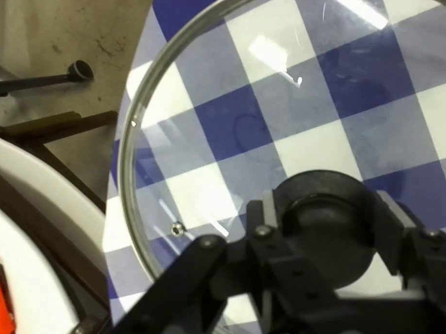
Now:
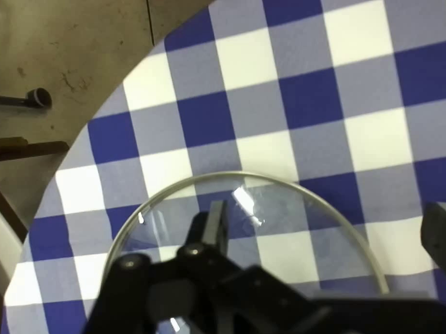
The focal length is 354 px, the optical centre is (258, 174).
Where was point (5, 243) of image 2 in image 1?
[86, 214]
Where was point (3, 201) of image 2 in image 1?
[72, 175]
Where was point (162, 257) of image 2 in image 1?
[277, 156]
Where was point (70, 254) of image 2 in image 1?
[161, 178]
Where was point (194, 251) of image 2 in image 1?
on the gripper
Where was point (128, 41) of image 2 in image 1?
out of view
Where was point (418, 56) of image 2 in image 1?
out of view
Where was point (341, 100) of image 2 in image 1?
out of view
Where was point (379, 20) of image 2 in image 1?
out of view
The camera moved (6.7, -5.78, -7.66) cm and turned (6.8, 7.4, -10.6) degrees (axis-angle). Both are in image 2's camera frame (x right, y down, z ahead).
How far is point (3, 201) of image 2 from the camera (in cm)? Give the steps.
Match in image 1: (72, 175)
Lens distortion: small
Corrected for the turn = (72, 175) rotated by (-6.8, -7.4, 10.6) degrees = (8, 177)
Disparity in y = 177 - 201 = -24 px
Pixels from centre = 177 - 174 = 3 px
Depth = (focal length × move down - pixels from centre × move ahead) / disparity = (354 × (-5.78) - 3 × (-7.66)) / (-24) = (-2046.12 - (-22.98)) / (-24) = -2023.14 / (-24) = 84.3 cm
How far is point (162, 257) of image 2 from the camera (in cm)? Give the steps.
Match in image 1: (277, 156)
Lens distortion: small
Corrected for the turn = (277, 156) rotated by (-6.8, -7.4, 10.6) degrees = (231, 197)
Disparity in x = 231 - 162 = 69 px
Pixels from centre = 231 - 258 = -27 px
Depth = (focal length × move right - pixels from centre × move ahead) / disparity = (354 × 6.7 - (-27) × (-7.66)) / 69 = (2371.8 - 206.82) / 69 = 2164.98 / 69 = 31.4 cm
